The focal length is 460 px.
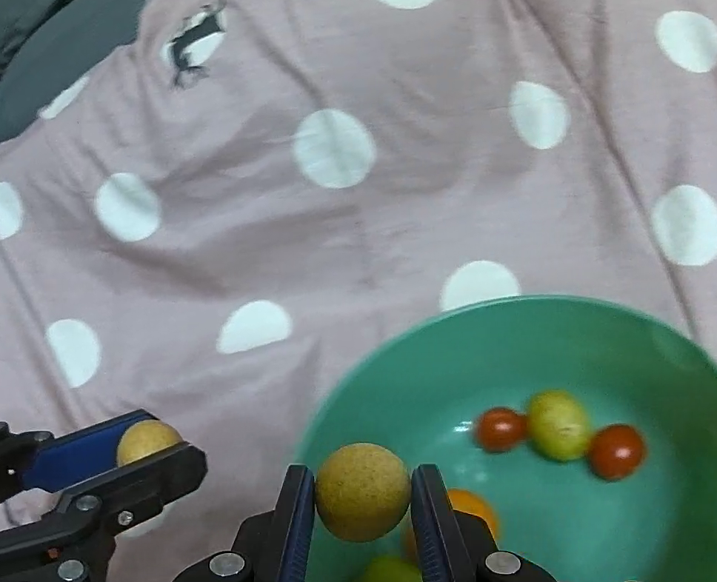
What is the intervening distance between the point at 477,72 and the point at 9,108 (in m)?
0.65

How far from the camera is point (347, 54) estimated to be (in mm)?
359

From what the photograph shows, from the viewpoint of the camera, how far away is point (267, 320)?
419 mm

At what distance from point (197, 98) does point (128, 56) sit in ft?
0.38

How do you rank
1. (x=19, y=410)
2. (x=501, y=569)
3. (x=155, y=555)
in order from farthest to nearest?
(x=19, y=410), (x=155, y=555), (x=501, y=569)

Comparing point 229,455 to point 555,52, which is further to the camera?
point 555,52

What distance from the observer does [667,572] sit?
0.484 ft

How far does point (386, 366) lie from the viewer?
0.24m

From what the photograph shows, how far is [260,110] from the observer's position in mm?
373

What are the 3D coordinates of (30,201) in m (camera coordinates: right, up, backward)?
(-0.360, 0.114, -0.406)

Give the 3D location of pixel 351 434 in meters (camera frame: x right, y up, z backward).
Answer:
(-0.004, -0.074, -0.228)

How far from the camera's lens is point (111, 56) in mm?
405

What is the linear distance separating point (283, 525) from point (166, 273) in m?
0.38

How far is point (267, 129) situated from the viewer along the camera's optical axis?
37.7cm

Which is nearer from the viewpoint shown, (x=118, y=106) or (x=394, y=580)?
(x=394, y=580)

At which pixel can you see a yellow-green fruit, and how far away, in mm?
(559, 425), 220 mm

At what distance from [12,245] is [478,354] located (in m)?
0.49

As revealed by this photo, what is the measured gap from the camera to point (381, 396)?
0.795 ft
